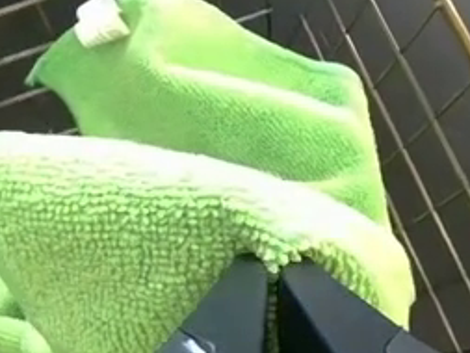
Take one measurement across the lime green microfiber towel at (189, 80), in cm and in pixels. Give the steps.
Actual size ~ 13.0 cm
Opposite edges: (58, 41), (371, 134)
Size in pixels = sqrt((371 - 58)**2 + (134 - 41)**2) = 327 px
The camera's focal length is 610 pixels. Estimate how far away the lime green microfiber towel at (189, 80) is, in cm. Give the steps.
Depth = focal length * actual size / size in pixels = 610 * 13.0 / 327 = 24.3 cm
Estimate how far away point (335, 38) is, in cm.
34.4
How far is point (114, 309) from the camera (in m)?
0.122
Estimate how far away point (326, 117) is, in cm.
22.1
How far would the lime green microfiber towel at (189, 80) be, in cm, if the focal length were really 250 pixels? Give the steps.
Depth = focal length * actual size / size in pixels = 250 * 13.0 / 327 = 9.9 cm
